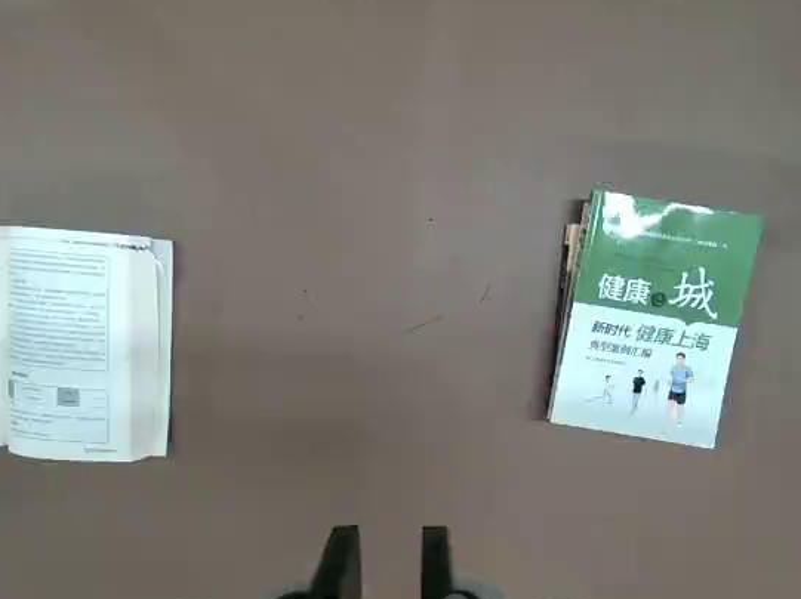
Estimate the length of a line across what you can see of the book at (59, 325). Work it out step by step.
True size: about 24.3 cm
Edge pixels: (57, 458), (62, 229)
Size in pixels = sqrt((62 - 57)^2 + (458 - 229)^2) = 229 px
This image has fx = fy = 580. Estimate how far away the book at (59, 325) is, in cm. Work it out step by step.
Distance from the camera = focal length * true size / size in pixels = 580 * 24.3 / 229 = 61.5 cm
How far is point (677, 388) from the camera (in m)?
0.600
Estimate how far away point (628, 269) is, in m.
0.582
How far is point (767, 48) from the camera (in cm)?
58.5
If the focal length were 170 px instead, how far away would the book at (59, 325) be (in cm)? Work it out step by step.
Distance from the camera = focal length * true size / size in pixels = 170 * 24.3 / 229 = 18.0 cm
